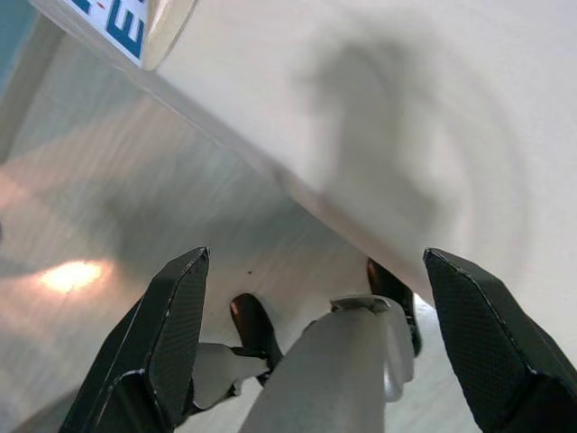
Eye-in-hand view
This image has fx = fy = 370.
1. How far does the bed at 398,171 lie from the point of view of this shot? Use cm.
Roughly 17 cm from the viewpoint.
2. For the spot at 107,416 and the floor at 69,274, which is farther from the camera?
I think the floor at 69,274.
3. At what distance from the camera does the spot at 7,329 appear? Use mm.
That's 879 mm.
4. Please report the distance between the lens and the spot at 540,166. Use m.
0.15 m or so.
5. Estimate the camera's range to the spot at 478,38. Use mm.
That's 163 mm.
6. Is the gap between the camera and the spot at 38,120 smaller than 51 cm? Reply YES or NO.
NO
